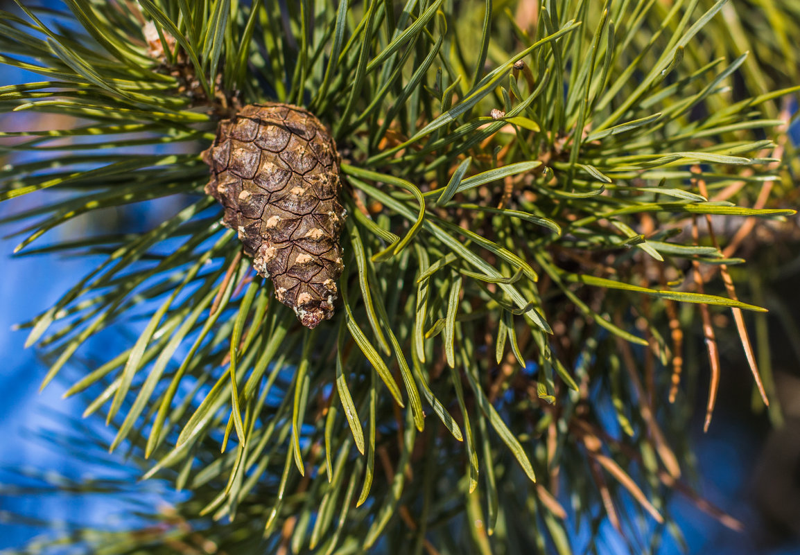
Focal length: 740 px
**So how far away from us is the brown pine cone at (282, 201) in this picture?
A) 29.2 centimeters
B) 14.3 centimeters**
B

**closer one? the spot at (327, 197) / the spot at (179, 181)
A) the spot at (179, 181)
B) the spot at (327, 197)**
B

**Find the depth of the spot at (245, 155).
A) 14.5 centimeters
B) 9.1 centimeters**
A

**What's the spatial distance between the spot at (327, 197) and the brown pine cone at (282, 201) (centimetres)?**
0.9 centimeters

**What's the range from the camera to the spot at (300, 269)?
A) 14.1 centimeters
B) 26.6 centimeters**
A

